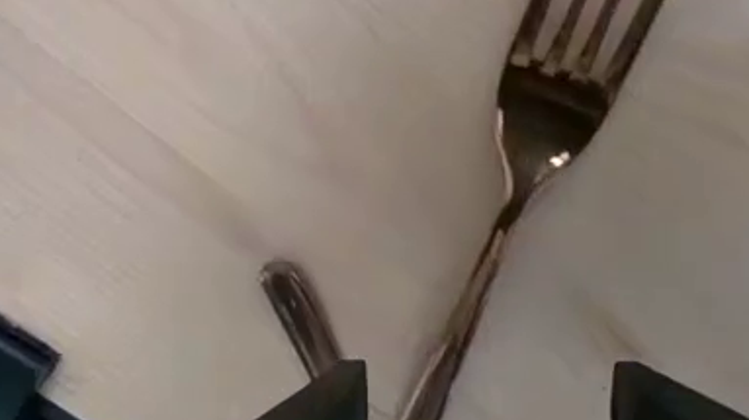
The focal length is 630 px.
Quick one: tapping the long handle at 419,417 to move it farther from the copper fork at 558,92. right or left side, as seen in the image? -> Right.
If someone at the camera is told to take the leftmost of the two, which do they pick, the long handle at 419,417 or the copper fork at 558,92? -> The long handle.
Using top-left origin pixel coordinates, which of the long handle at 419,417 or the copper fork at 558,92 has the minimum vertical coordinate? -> The copper fork.
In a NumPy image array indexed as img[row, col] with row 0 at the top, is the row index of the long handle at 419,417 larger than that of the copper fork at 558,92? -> Yes.
